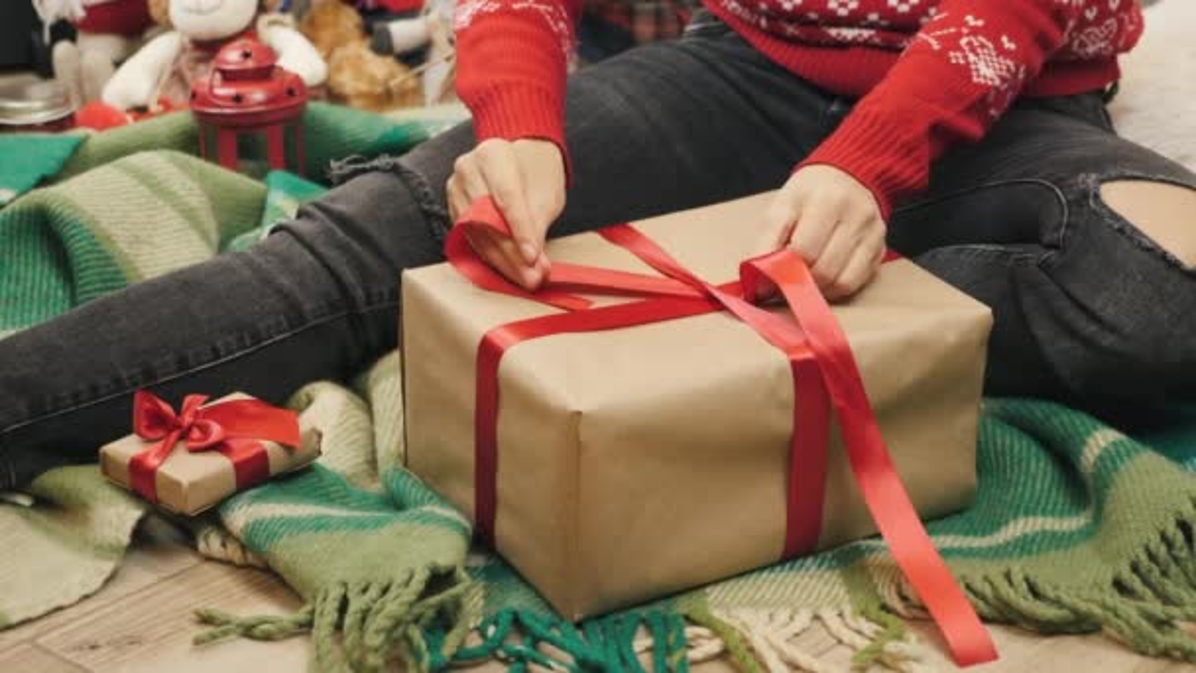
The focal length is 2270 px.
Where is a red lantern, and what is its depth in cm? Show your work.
Location: (248, 105)
Edge pixels: (223, 48), (280, 168)
Span in the image = √((280 − 223)² + (168 − 48)²) = 133 px
True span ≈ 12.0 cm
Distance from the camera = focal length × true span ÷ span in the image = 2270 × 12.0 ÷ 133 = 204.8 cm
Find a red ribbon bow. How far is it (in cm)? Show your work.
Location: (209, 435)
Edge pixels: (138, 435), (298, 429)
Span in the image = √((298 − 138)² + (435 − 429)²) = 160 px
True span ≈ 10.5 cm
Distance from the camera = focal length × true span ÷ span in the image = 2270 × 10.5 ÷ 160 = 149.0 cm
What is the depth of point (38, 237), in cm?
176.2
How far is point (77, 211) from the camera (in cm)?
174.7
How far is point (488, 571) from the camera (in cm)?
143.8
